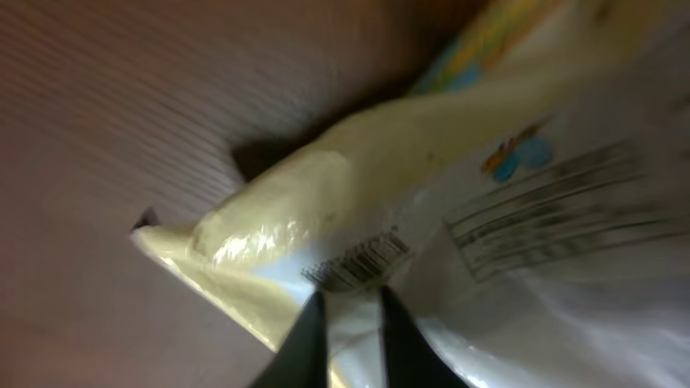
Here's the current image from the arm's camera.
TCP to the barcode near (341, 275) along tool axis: 0.015 m
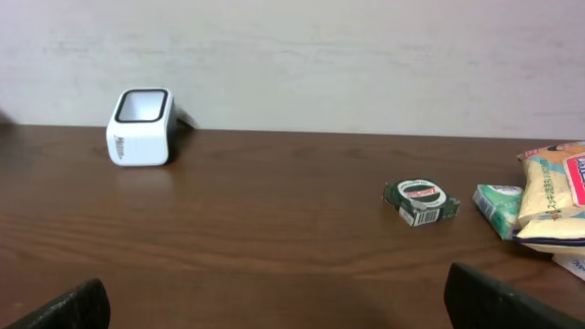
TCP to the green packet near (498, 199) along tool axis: 0.265 m
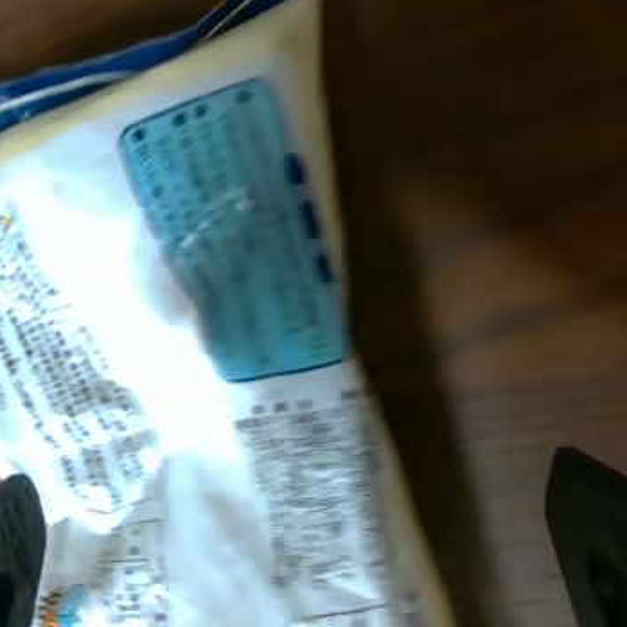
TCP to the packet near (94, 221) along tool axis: 0.051 m
